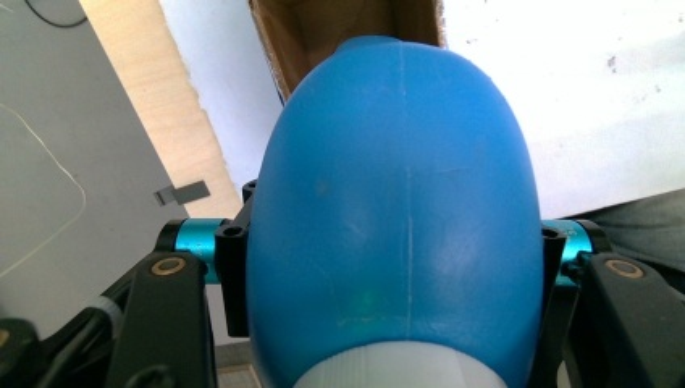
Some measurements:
Say the depth of the bottle at (x=396, y=219). Measure in mm. Roughly is fine. Digits only.
Answer:
66
What's the distance to the spot at (x=521, y=316) from the camera position (mm)? Roughly is fine. Digits only.
Answer:
68
How far away does the spot at (x=65, y=206) sit from the point where this was shot (mm)? Roughly is fine. Digits only.
Answer:
1067
If I'm looking through this camera, how far away is the spot at (x=596, y=165) (mm)? Roughly is fine. Digits only.
Answer:
386
What depth does the camera see the spot at (x=635, y=167) at (mm)? Roughly is fine. Digits only.
Answer:
385
Camera-to-spot at (x=385, y=147) range (mm)? Roughly is fine. Digits only.
Answer:
69
